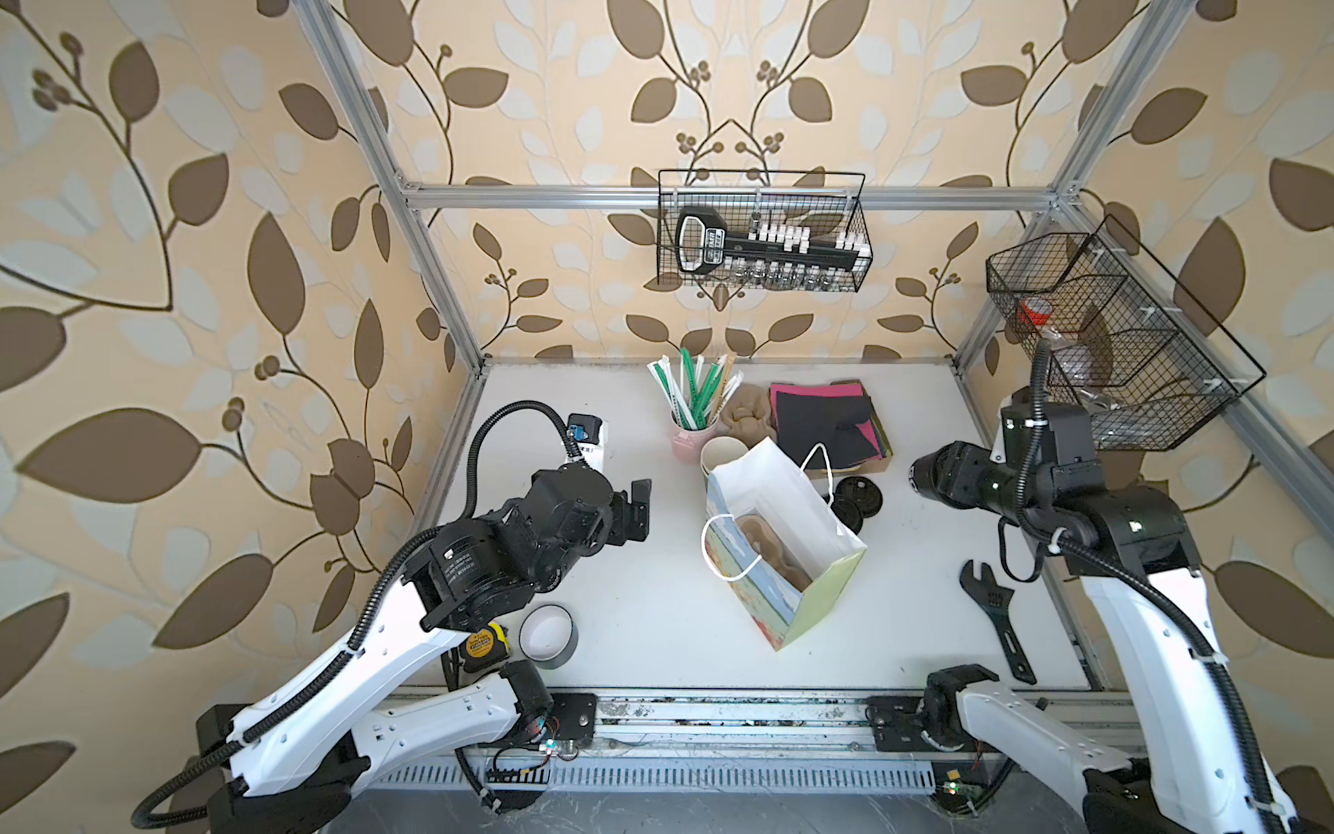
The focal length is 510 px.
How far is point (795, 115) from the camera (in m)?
0.840
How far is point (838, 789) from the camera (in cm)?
70.3
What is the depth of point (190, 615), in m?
0.563
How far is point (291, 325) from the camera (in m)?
0.712
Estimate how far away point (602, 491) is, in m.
0.461
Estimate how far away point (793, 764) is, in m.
0.724
